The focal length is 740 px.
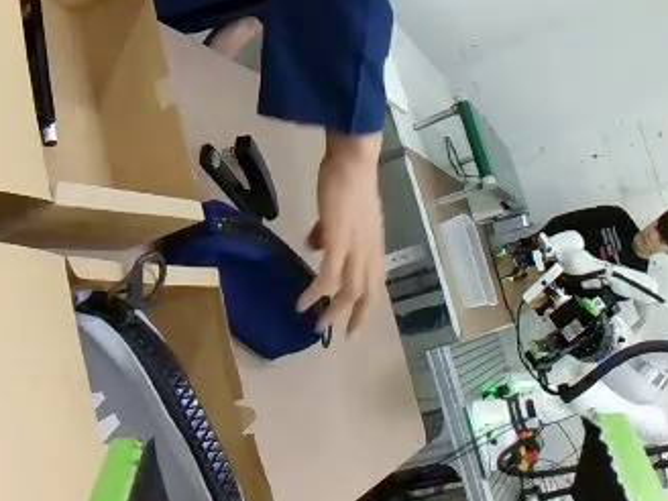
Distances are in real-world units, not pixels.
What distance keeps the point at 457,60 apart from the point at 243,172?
2993 millimetres

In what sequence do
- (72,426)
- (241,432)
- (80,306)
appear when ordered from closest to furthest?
(72,426) < (80,306) < (241,432)

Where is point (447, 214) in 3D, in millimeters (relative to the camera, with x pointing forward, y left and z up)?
(2255, -348, 110)

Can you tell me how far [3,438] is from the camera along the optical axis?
328 mm

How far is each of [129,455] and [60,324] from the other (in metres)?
0.306

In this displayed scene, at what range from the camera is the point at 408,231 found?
215.6 cm

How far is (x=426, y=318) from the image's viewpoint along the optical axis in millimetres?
2171

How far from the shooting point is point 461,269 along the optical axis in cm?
221.0

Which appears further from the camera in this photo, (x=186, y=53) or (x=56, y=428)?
(x=186, y=53)

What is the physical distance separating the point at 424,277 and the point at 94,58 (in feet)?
5.235

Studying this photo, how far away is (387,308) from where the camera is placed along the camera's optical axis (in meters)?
1.236

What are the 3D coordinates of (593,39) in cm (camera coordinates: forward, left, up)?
(343.3, -129.4, 105.3)

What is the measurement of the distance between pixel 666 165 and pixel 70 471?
3361mm

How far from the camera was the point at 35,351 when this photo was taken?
37.8cm

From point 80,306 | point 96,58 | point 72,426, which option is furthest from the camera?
point 96,58

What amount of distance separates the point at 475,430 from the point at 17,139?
1793 millimetres

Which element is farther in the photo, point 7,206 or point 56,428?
point 7,206

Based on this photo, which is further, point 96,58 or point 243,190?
point 243,190

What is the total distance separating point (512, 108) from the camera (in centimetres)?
355.3

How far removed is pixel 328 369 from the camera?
942mm

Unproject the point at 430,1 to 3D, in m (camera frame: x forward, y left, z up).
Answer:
(3.147, -0.430, 1.111)

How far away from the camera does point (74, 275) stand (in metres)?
0.436

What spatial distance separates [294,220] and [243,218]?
27.8 centimetres
